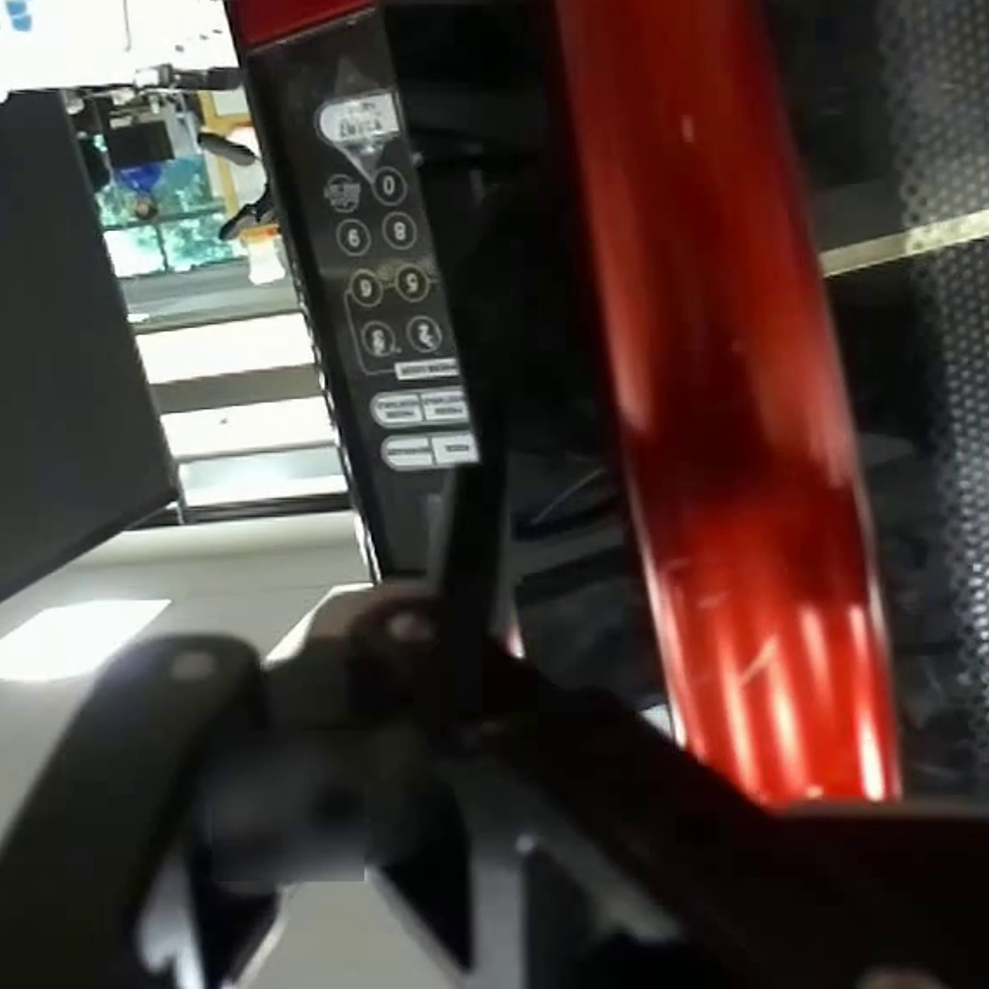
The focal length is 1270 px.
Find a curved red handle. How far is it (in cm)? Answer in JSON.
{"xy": [705, 226], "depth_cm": 14.2}
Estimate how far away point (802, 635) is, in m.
0.148
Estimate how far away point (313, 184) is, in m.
0.371
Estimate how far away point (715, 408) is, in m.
0.144
